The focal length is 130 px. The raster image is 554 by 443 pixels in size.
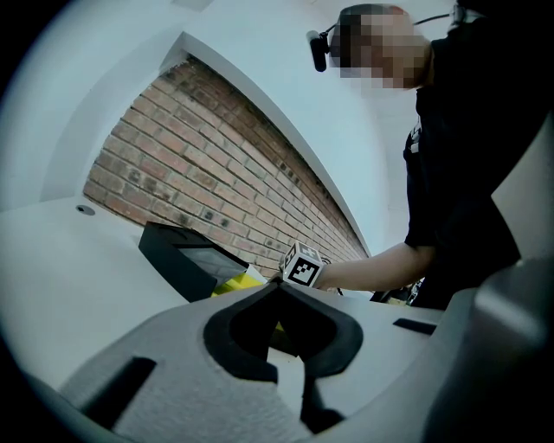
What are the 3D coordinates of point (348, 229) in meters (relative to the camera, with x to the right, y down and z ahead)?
(0.899, 0.119, 1.519)

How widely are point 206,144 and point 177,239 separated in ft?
1.308

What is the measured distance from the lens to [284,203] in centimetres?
77.7

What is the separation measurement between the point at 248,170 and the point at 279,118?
28.6cm

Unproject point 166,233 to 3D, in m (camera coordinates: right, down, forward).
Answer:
(-0.290, 0.034, 0.285)

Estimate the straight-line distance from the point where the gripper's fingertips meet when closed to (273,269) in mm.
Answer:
771

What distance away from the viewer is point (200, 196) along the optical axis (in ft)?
1.611

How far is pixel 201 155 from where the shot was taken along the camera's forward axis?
0.456 metres

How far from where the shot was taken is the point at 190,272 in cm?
22.9

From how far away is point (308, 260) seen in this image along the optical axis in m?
0.253

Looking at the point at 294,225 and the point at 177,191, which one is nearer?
the point at 177,191

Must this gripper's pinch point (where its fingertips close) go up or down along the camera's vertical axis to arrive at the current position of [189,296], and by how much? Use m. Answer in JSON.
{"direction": "down", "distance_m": 0.106}

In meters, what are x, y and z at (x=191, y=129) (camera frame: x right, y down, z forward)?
(-0.338, -0.363, 0.405)

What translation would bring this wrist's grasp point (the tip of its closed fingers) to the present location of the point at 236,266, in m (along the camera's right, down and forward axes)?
(-0.136, 0.094, 0.287)

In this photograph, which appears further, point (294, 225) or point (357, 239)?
point (357, 239)

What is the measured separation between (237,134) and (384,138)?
2669mm

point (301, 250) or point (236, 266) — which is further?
point (236, 266)

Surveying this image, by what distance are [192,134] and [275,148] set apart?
41.6 centimetres

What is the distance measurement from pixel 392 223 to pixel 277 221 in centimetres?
447.2

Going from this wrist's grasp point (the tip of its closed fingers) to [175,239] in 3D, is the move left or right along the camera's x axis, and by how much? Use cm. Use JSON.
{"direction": "left", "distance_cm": 27.3}

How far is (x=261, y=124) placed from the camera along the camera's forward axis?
579 mm

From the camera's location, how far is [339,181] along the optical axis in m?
0.866

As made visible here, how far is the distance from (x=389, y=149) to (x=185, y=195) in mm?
3145

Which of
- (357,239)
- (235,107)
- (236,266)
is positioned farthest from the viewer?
(357,239)

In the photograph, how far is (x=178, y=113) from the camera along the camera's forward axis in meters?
0.354

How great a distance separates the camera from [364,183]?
1255mm

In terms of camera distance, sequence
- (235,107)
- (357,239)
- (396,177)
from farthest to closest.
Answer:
(396,177), (357,239), (235,107)
